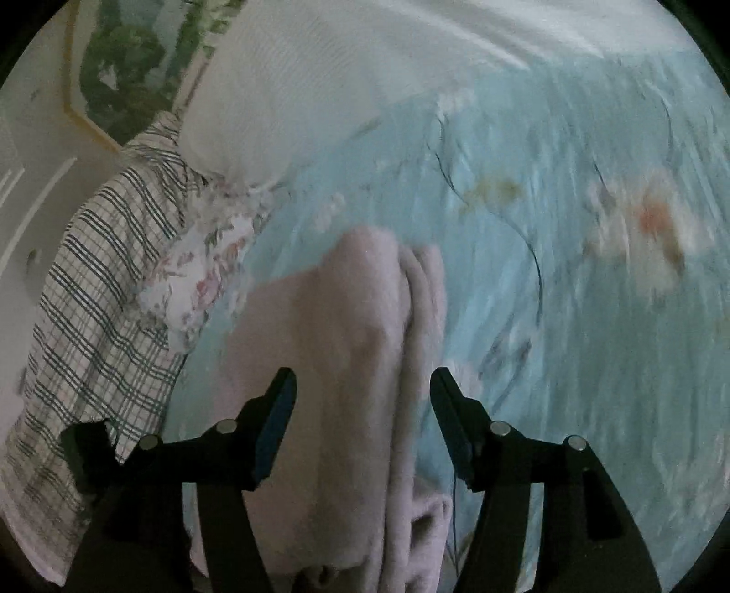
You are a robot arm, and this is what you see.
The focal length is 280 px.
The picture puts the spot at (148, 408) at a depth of 17.0 inches.
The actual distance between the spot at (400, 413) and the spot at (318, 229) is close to 11.5 inches.
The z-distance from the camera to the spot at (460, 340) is 6.6 inches.
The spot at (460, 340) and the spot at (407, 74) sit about 14.4 inches from each other.
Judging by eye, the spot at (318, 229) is 14.4 inches from the camera.
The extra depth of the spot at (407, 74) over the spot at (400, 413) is 6.6 inches.
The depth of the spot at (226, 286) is 21.9 inches.
